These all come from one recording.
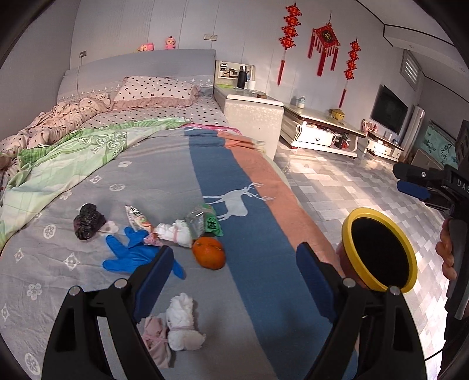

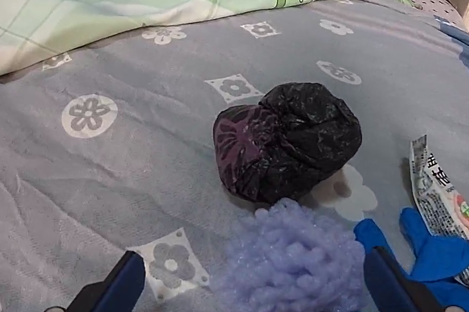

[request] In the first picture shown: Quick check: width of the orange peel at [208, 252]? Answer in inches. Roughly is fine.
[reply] The orange peel at [208, 252] is approximately 2 inches in width.
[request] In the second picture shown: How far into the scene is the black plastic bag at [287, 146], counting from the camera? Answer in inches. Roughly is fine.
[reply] The estimated depth of the black plastic bag at [287, 146] from the camera is 6 inches.
